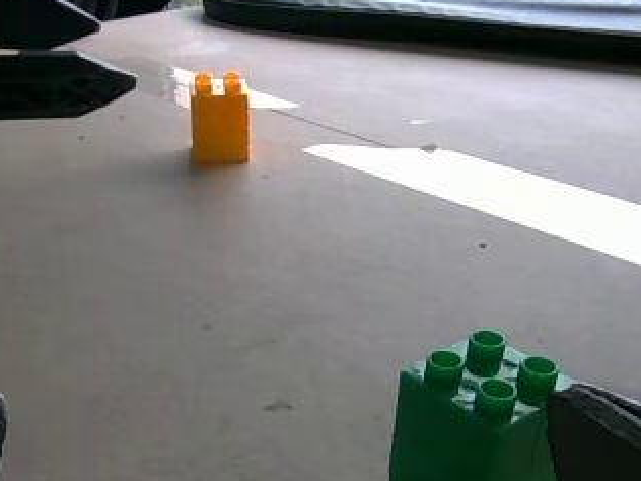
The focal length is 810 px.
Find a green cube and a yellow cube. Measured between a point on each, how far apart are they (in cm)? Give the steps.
Green cube: pixel (469, 457), depth: about 18.6 cm
Yellow cube: pixel (220, 112), depth: about 41.4 cm
Offset across the image: about 15.1 cm
Depth offset = 41.4 - 18.6 = 22.8 cm
Distance = sqrt(offset across the image^2 + depth offset^2) = sqrt(15.1^2 + 22.8^2) = 27.3 cm
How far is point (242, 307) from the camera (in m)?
0.294
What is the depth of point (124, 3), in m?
1.028
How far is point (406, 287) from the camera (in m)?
0.301
